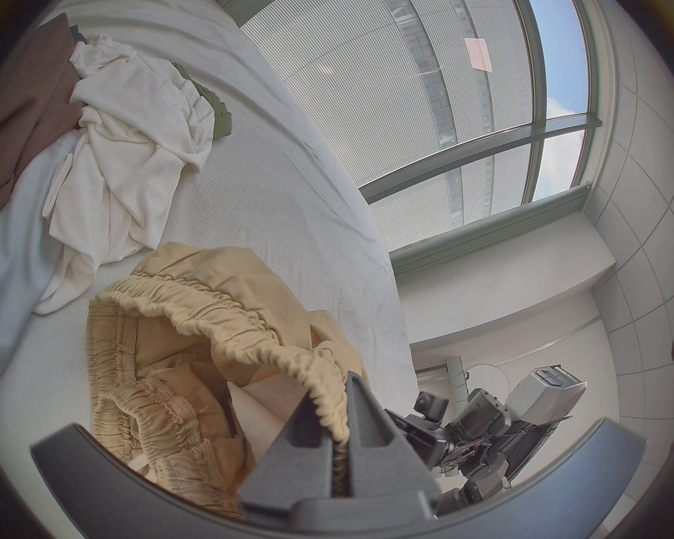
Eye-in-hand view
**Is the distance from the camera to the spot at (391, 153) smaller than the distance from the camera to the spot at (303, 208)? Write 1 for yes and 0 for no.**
0

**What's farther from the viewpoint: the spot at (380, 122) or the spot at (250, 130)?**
The spot at (380, 122).

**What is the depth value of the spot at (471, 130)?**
102.4 centimeters.

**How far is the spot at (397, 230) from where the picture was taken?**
174.0 centimeters.

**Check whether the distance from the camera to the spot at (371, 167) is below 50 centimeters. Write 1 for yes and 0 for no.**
0

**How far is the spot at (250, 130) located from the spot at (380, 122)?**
104.5 centimeters.

